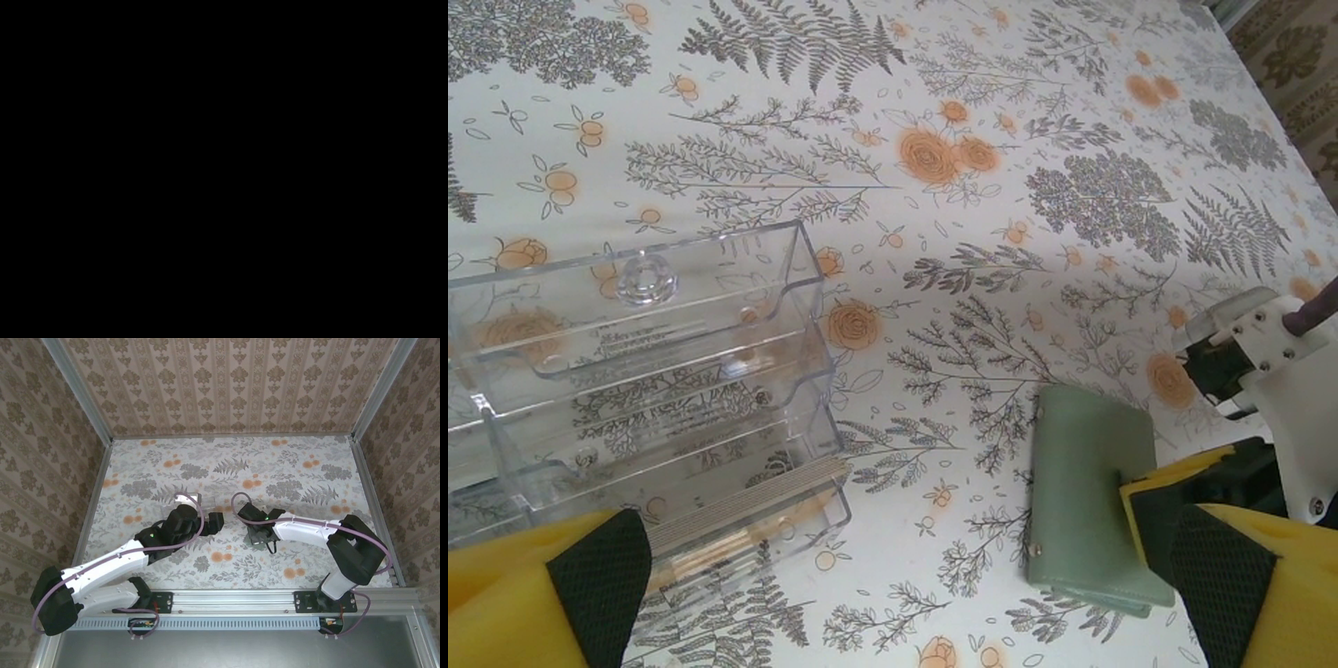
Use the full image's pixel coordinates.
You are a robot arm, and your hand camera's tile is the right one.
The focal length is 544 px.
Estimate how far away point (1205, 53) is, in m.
0.601
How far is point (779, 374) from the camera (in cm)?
26.0
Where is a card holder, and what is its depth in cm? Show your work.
Position in the image: (1081, 493)
Edge pixels: (1097, 602), (1107, 395)
Span in the image = √((1107 - 1097)² + (602 - 395)²) = 207 px
Actual span ≈ 11.3 cm
Distance from the camera = focal length × actual span / span in the image = 544 × 11.3 / 207 = 29.7 cm
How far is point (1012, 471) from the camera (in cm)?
28.7
